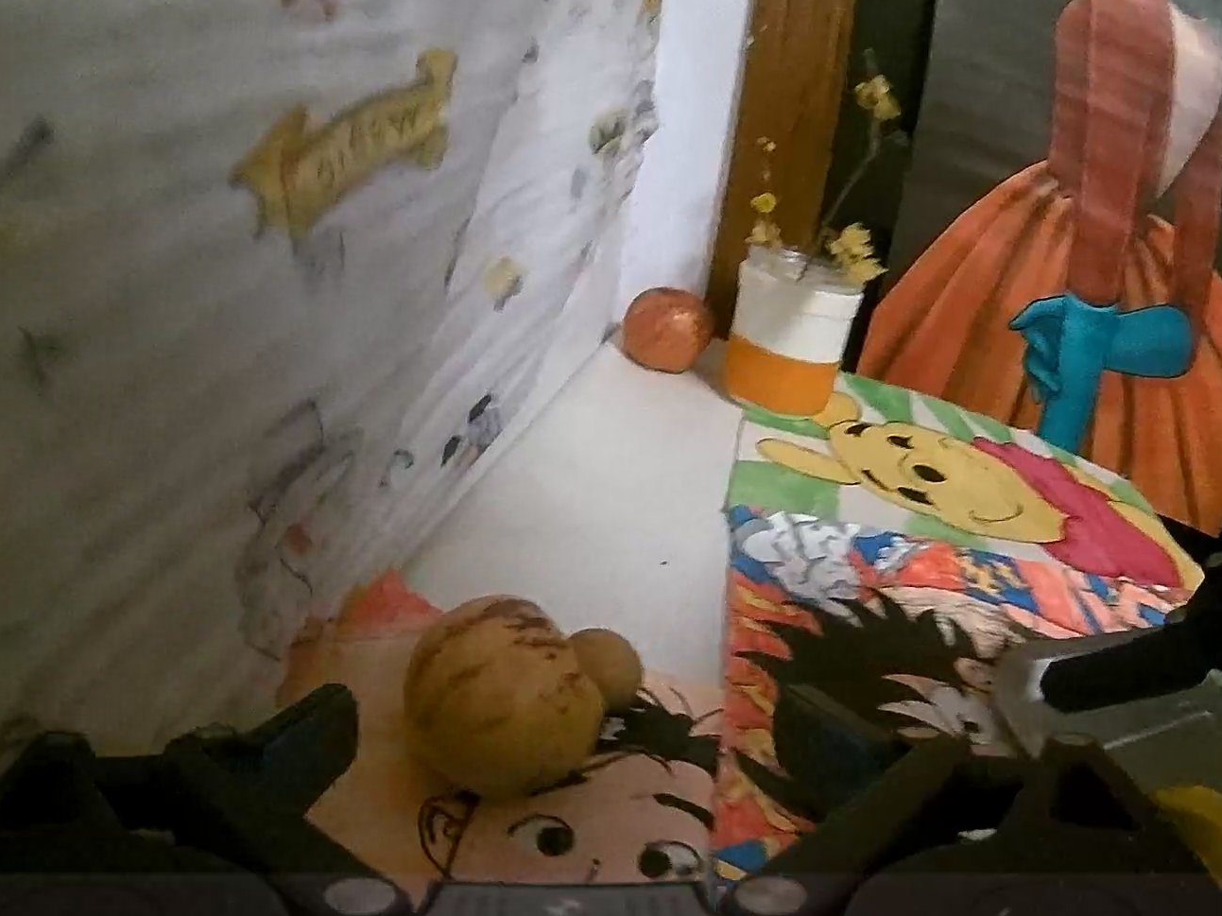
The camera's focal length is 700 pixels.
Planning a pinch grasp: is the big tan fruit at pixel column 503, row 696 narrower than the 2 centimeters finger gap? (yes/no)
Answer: No
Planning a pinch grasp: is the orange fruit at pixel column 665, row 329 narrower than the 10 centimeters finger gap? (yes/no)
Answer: Yes
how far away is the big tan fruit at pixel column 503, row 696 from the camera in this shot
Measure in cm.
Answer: The camera sees the big tan fruit at pixel column 503, row 696 at a depth of 16.0 centimeters.
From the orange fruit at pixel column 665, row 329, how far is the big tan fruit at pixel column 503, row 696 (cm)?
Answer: The direct distance between the orange fruit at pixel column 665, row 329 and the big tan fruit at pixel column 503, row 696 works out to 36.1 centimeters.
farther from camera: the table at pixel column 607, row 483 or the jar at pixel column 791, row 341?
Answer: As for the table at pixel column 607, row 483 and the jar at pixel column 791, row 341, the farther away is the jar.
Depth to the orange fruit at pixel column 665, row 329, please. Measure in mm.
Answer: From where the picture was taken, the orange fruit at pixel column 665, row 329 is about 465 millimeters away.
